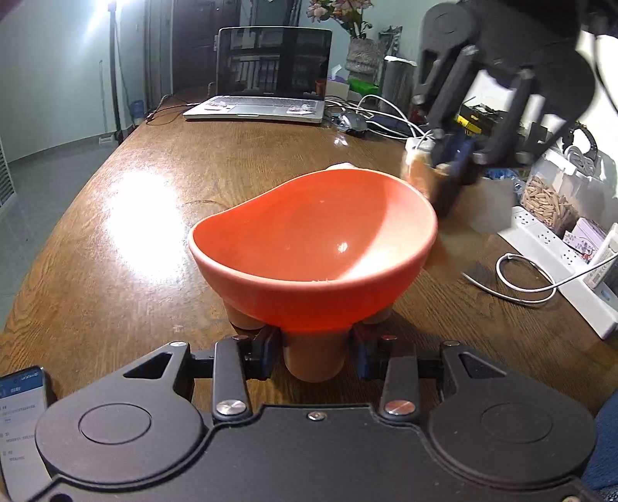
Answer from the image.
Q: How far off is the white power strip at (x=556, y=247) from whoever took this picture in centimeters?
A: 25.4
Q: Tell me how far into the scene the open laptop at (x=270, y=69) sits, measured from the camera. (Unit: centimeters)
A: 65.0
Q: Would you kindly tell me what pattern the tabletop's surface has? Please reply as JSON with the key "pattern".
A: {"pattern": "wood grain"}
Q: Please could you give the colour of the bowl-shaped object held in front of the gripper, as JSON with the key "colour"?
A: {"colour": "orange"}
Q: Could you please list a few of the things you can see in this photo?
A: Bowl, laptop, flowers, power strip, phone, table
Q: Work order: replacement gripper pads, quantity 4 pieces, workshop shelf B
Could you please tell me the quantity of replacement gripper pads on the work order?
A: 4 pieces
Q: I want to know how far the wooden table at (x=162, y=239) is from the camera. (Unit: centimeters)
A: 24.0
